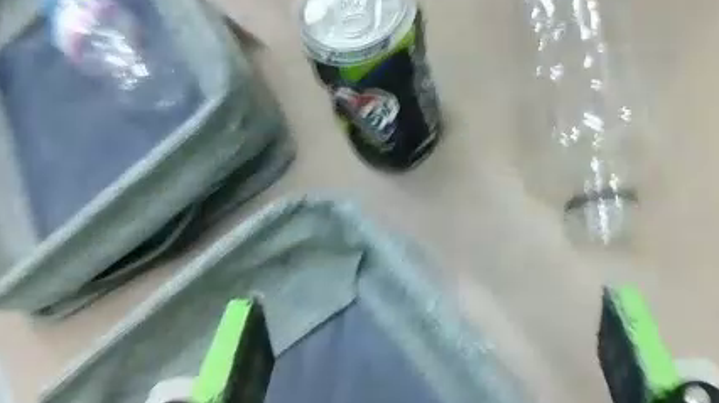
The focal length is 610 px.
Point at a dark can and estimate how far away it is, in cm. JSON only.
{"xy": [360, 16], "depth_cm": 27.0}
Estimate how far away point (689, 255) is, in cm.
33.3
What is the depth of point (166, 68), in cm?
40.8
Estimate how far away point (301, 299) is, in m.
0.331
